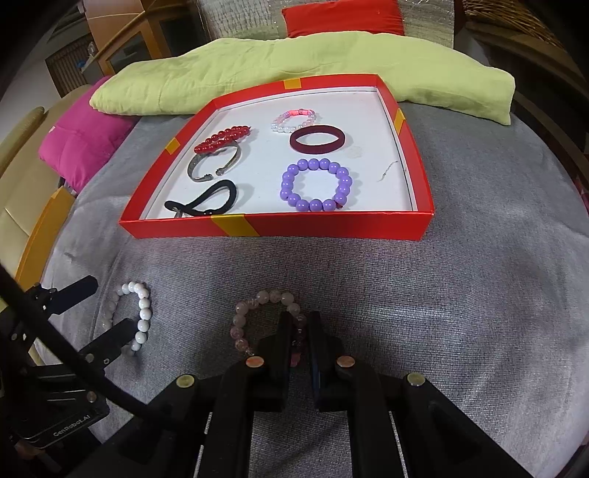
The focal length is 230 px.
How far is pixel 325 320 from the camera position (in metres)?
0.12

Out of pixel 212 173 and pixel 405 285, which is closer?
pixel 405 285

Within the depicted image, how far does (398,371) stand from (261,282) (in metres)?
0.10

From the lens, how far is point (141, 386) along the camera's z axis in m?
0.12

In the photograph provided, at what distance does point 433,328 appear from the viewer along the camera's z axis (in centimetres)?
10.7

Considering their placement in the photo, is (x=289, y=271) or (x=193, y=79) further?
(x=193, y=79)

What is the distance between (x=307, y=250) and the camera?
146mm

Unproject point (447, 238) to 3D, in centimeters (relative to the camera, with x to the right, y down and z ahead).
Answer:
(10.6, -1.5, 13.4)

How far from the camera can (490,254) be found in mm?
122

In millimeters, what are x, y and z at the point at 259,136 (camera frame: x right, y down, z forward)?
(-43, -137, 222)

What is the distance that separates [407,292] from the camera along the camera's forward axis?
0.12 meters

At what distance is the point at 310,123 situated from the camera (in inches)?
8.46

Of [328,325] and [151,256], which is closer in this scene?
[328,325]

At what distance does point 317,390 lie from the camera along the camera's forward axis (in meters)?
0.07

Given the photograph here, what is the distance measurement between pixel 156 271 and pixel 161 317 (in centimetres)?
4.3

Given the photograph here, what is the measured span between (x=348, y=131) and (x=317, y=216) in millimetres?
135

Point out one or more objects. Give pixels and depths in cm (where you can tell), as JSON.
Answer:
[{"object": "cloth", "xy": [459, 294], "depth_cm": 11.4}, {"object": "box", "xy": [324, 227], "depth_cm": 13.6}, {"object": "long cushion", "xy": [294, 70], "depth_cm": 25.6}, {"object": "pale pink bead bracelet", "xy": [257, 320]}]

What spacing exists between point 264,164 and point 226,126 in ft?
0.44
